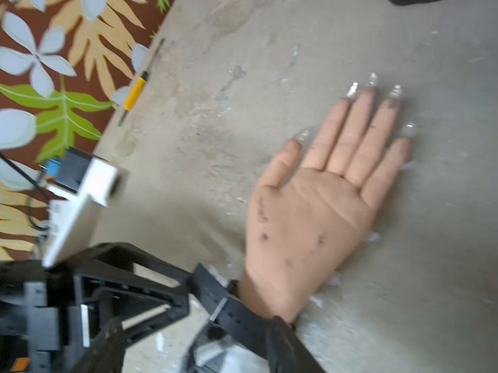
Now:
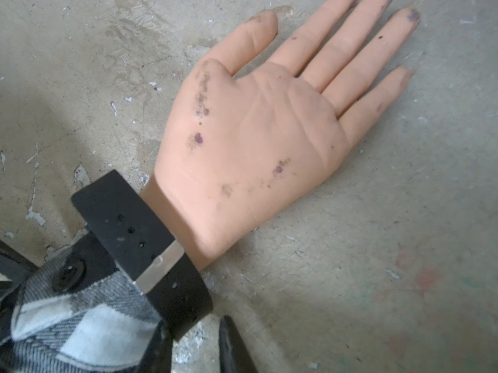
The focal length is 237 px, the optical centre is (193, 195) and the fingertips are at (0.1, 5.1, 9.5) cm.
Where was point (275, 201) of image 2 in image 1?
[326, 262]
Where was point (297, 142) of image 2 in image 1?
[330, 219]
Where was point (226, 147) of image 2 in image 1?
[283, 237]
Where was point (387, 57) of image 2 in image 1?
[384, 137]
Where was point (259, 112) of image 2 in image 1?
[299, 207]
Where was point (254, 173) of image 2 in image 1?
[304, 248]
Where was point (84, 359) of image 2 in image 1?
out of view
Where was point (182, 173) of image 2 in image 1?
[261, 258]
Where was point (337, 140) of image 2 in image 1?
[360, 209]
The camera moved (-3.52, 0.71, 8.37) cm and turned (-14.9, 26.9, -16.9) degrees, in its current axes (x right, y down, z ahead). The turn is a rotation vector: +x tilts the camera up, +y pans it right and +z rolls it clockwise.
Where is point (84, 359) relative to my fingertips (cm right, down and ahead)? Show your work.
In image 1: out of view, so can't triangulate
Estimated depth ≈ 8.1 cm
Right of the camera ≈ -3.7 cm
Down from the camera ≈ 5.2 cm
Offset = (right, down, depth) − fingertips = (-3.7, 5.2, 8.1) − (0.1, 5.1, 9.5) = (-3.8, 0.1, -1.4) cm
If I closed now, would that point be between the fingertips? maybe
